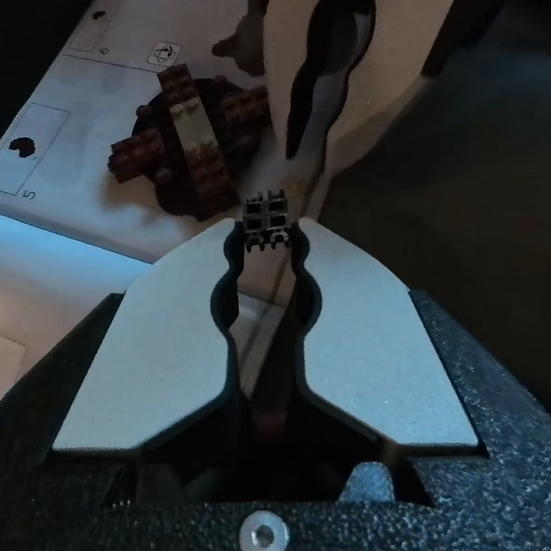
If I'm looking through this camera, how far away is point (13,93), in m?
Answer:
The depth is 0.211 meters.
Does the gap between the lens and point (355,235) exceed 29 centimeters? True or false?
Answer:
false
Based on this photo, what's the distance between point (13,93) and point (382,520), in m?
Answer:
Somewhere around 0.254 meters.
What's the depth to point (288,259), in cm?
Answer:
17.5 centimeters.
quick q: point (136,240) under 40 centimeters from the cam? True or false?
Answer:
true
